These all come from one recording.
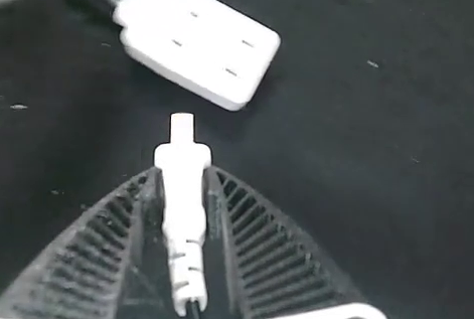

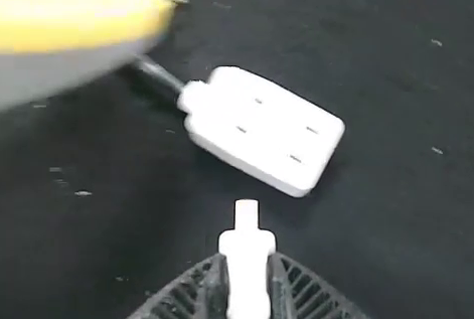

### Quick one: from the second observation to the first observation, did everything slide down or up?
up

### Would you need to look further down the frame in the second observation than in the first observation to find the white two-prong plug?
yes

